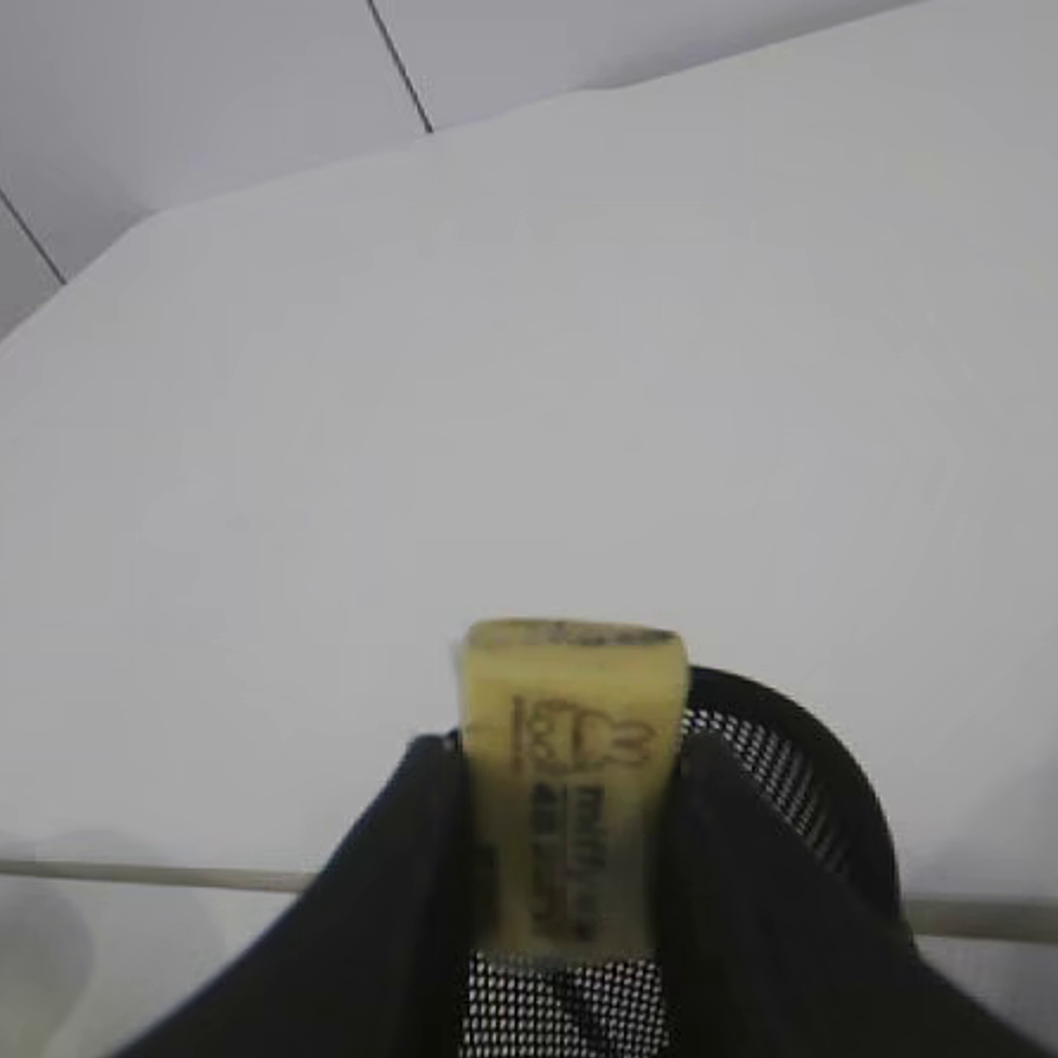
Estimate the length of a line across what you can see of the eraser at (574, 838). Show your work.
Physical size ~ 3.3 cm
Edges: (574, 622), (574, 964)
Apparent size = 964 - 622 = 342 px
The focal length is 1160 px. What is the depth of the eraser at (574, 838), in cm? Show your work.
Distance from the camera = focal length * physical size / apparent size = 1160 * 3.3 / 342 = 11.2 cm
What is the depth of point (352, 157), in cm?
87.8
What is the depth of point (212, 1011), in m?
0.072
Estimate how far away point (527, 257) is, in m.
0.603
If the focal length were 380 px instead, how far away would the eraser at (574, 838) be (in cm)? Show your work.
Distance from the camera = focal length * physical size / apparent size = 380 * 3.3 / 342 = 3.7 cm
